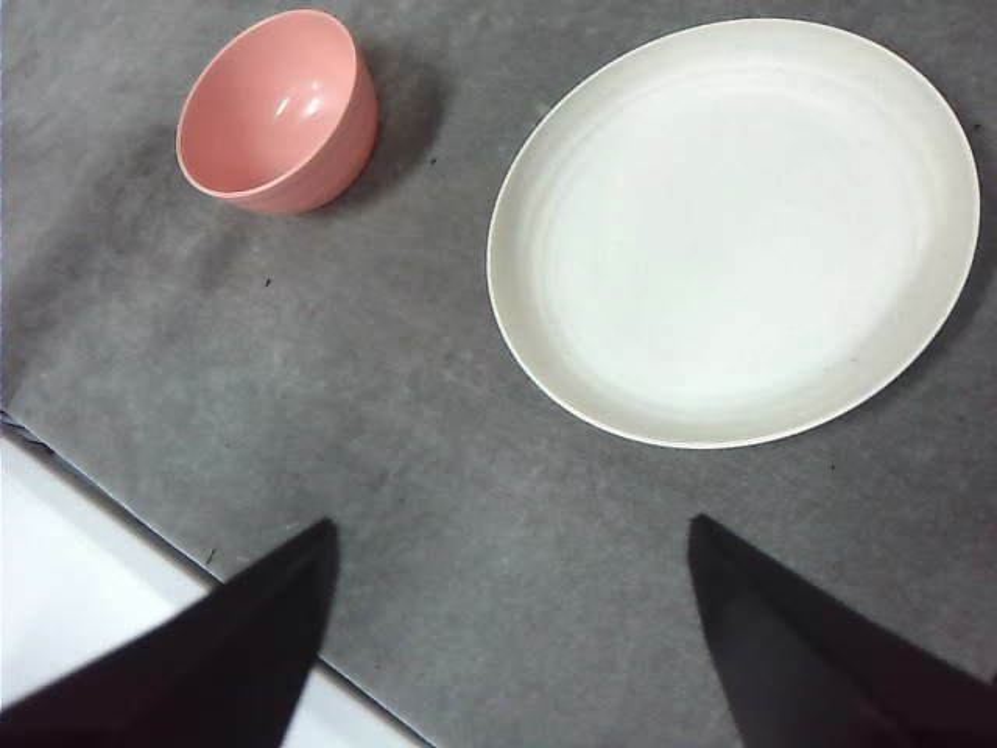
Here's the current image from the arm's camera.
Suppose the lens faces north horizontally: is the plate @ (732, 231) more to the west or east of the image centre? East
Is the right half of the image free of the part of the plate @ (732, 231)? No
